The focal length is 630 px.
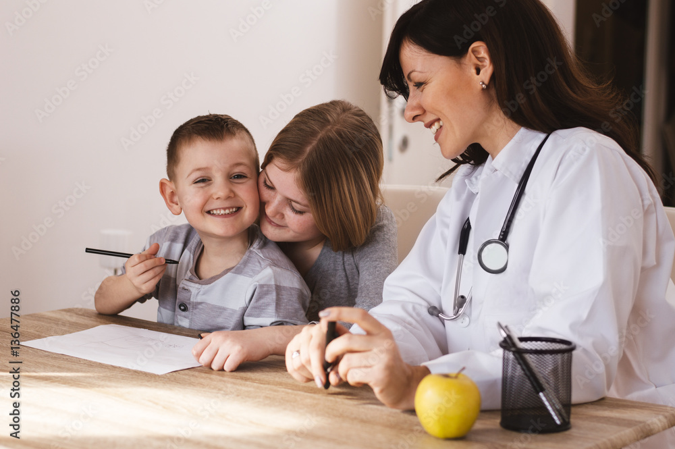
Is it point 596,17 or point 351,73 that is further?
point 596,17

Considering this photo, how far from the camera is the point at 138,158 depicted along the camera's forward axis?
2793mm

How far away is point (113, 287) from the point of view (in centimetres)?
161

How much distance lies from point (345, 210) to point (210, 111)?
170 centimetres

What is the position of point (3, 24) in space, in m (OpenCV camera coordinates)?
(-1.20, -0.72, 2.26)

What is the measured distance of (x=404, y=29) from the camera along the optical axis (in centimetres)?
135

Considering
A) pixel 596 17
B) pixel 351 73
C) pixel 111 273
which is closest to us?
pixel 111 273

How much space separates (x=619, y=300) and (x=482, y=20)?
1.98 feet

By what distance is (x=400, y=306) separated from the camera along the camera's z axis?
1.28 meters

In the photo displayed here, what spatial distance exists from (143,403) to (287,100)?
9.03 feet

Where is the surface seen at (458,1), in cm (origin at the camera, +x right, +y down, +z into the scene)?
(25, -45, 127)

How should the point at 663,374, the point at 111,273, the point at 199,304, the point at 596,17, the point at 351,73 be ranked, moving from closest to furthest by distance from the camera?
the point at 663,374, the point at 199,304, the point at 111,273, the point at 351,73, the point at 596,17

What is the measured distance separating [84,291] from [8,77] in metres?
0.90

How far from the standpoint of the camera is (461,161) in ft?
4.95

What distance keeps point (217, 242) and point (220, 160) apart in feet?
0.71

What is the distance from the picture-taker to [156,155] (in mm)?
2881

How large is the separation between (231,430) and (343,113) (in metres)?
1.04

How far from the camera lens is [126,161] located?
2744 millimetres

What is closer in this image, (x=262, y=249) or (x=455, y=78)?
(x=455, y=78)

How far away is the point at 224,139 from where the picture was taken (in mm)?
1602

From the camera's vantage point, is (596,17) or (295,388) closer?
(295,388)

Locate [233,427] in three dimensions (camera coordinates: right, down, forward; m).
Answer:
(-0.14, 0.27, 0.84)

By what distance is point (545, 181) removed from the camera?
1.15m
